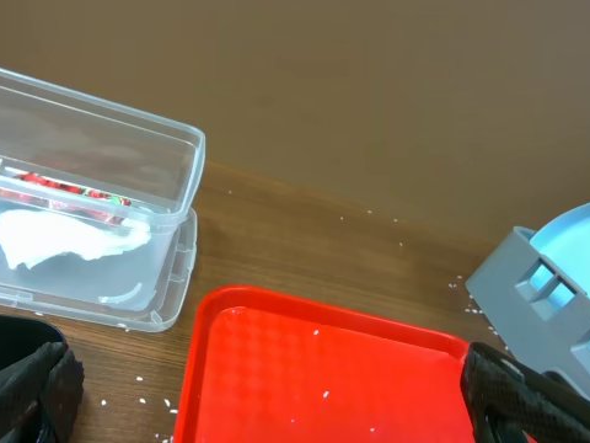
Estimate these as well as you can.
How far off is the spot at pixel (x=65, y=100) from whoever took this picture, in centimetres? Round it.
37

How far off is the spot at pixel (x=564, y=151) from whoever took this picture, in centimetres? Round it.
65

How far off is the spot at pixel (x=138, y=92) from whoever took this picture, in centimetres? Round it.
54

